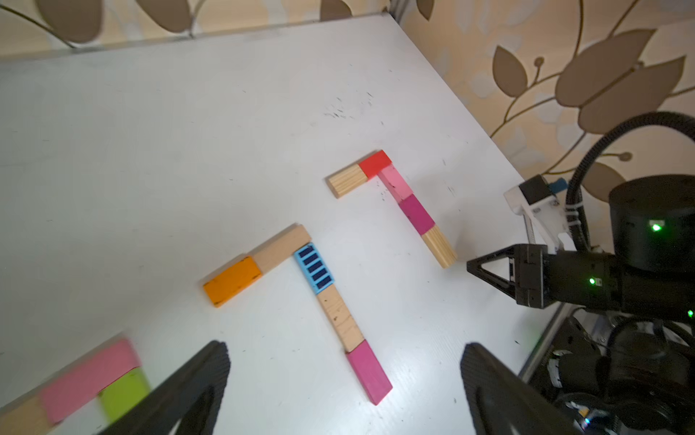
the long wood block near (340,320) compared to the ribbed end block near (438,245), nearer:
The long wood block.
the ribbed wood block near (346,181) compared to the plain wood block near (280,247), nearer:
The plain wood block.
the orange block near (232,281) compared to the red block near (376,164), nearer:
The orange block.
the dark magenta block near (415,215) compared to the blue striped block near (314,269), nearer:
The blue striped block.
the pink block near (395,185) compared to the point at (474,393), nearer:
The point at (474,393).
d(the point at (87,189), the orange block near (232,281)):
20cm.
